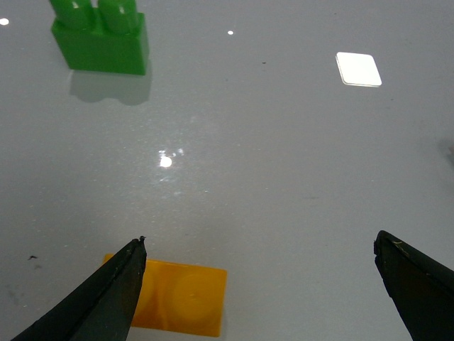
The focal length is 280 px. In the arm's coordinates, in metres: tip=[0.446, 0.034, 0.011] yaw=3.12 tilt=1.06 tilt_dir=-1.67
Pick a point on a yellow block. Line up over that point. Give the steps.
Yellow block: at (181, 298)
Where the gripper would land: (216, 280)
Offset right in the picture ≈ -0.022 m
Offset up in the picture ≈ -0.017 m
Picture right, in the arm's axes = (cos(yaw), sin(yaw)) = (cos(3.12), sin(3.12)) = (-1.000, 0.022)
Picture up, in the arm's axes = (-sin(yaw), cos(yaw)) = (-0.022, -1.000)
Move = offset right × picture right + offset up × picture up = -0.022 × (-1.000, 0.022) + (-0.017) × (-0.022, -1.000) = (0.022, 0.017) m
New position = tip + move = (0.446, 0.034) + (0.022, 0.017) = (0.468, 0.051) m
Distance to move = √(0.022² + 0.017²) = 0.028 m
Lined up to begin with (within 0.02 m)? 0.028 ≥ 0.02, so no
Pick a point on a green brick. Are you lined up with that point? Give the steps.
Green brick: at (103, 39)
Where the gripper would land: (216, 280)
Offset right in the picture ≈ -0.096 m
Offset up in the picture ≈ 0.160 m
Picture right, in the arm's axes = (cos(yaw), sin(yaw)) = (cos(3.12), sin(3.12)) = (-1.000, 0.022)
Picture up, in the arm's axes = (-sin(yaw), cos(yaw)) = (-0.022, -1.000)
Move = offset right × picture right + offset up × picture up = -0.096 × (-1.000, 0.022) + 0.160 × (-0.022, -1.000) = (0.092, -0.162) m
New position = tip + move = (0.446, 0.034) + (0.092, -0.162) = (0.538, -0.128) m
Distance to move = √(0.092² + (-0.162)²) = 0.186 m
Lined up (within 0.02 m)? 0.186 ≥ 0.02, so no
